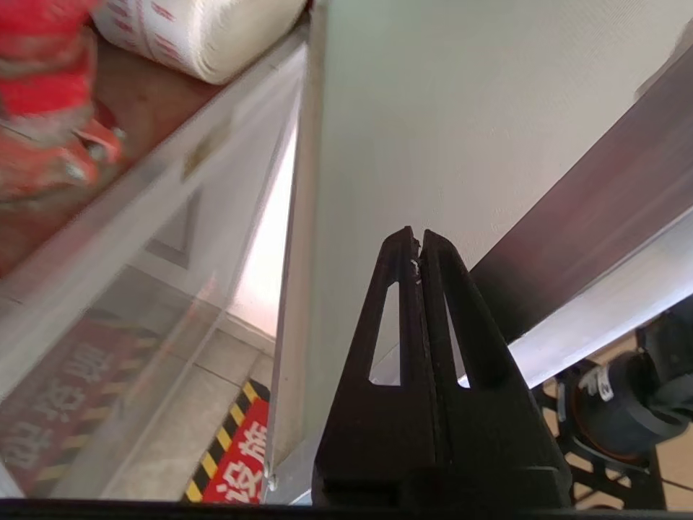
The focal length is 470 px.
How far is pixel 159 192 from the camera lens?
442 millimetres

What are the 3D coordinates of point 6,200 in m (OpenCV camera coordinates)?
(-0.244, -0.043, 0.362)

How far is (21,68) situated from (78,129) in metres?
0.062

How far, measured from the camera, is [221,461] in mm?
1380

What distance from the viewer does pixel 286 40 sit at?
0.596 metres

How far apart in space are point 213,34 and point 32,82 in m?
0.168

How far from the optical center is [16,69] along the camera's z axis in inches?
11.76

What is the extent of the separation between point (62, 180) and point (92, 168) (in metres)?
0.024

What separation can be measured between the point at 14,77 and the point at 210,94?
0.215m

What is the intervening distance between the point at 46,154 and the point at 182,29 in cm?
14.9

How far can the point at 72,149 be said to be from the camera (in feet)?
1.196

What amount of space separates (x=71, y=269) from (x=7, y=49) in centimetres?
15.2

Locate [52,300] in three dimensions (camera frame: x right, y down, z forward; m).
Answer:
(-0.207, 0.028, 0.354)

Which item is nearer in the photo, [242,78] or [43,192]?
[43,192]

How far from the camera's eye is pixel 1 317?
0.340 meters

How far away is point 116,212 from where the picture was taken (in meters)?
0.402

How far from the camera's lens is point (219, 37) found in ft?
1.457

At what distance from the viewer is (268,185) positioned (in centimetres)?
88.7

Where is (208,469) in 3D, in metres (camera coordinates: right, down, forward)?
(-0.379, 0.586, 1.357)
